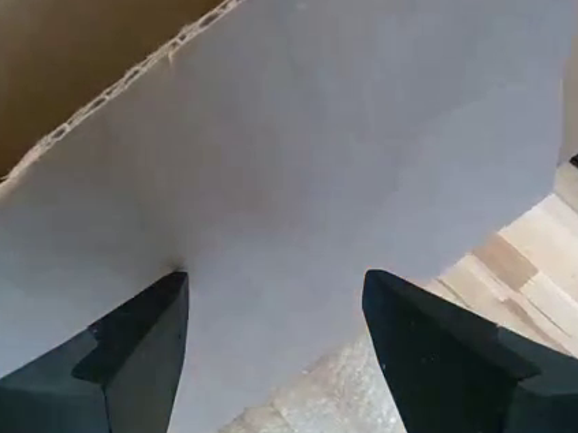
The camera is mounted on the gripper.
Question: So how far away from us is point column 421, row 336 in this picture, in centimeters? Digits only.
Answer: 8.4

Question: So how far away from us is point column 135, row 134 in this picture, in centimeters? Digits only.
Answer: 8.2

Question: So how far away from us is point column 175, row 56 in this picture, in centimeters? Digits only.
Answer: 7.8

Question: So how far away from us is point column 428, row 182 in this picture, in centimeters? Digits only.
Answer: 13.7

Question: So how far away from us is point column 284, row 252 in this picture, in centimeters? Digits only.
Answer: 12.2

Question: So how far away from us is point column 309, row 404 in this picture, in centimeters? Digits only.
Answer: 41.6

